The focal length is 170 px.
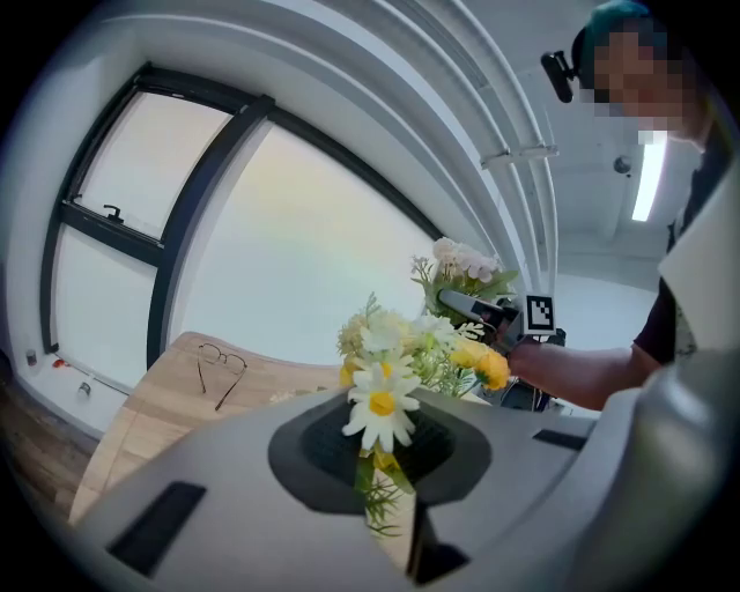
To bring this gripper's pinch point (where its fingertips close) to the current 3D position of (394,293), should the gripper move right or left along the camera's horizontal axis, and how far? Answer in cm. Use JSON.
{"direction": "right", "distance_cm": 15.7}

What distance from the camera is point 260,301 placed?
740 millimetres

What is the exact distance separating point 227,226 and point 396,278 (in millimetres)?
970

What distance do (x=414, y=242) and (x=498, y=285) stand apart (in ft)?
3.25

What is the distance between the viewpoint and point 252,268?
700 mm

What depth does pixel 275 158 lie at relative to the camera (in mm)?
635

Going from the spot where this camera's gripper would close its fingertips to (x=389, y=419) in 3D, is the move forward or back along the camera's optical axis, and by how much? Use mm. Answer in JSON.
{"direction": "back", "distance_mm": 31}

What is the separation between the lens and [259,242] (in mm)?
695

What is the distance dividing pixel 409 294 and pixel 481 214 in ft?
2.57

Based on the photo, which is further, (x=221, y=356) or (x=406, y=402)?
(x=221, y=356)

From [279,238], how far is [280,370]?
1.899 ft

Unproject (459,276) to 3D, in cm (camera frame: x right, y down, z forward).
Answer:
(14.1, -3.1, 25.7)

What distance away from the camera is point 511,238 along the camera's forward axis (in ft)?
3.75

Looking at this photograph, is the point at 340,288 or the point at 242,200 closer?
the point at 242,200

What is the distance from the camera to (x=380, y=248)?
1.02m

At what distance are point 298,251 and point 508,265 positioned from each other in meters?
1.92

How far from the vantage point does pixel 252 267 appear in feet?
2.29

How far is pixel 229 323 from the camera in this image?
68.3 centimetres

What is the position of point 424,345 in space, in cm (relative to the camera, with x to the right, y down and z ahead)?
(3.9, 3.4, 11.7)

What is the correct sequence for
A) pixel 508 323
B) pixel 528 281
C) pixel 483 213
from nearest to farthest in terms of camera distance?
pixel 508 323
pixel 483 213
pixel 528 281

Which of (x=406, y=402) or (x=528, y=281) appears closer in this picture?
(x=406, y=402)

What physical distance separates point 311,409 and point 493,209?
1.41 meters

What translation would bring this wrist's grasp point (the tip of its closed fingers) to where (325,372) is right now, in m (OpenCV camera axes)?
(-0.164, 0.215, 0.465)

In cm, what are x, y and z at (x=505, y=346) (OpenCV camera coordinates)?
(20.0, 7.3, 21.4)

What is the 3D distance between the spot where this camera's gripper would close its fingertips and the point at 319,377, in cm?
49.7

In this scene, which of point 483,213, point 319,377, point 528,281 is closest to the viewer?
point 319,377

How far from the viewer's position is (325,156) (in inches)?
29.09
